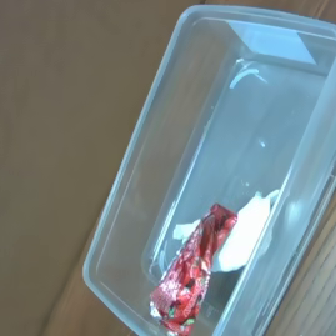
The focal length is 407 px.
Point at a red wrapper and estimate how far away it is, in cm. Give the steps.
Position in the image: (189, 277)
Opposite edges: (165, 326), (216, 204)
Span in pixels = sqrt((216 - 165)**2 + (326 - 204)**2) = 132 px
Actual span ~ 13.2 cm
Distance from the camera = focal length * actual span / span in pixels = 407 * 13.2 / 132 = 40.7 cm
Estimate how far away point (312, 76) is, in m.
0.416
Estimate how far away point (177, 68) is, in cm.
42.8
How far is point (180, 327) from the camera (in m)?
0.395
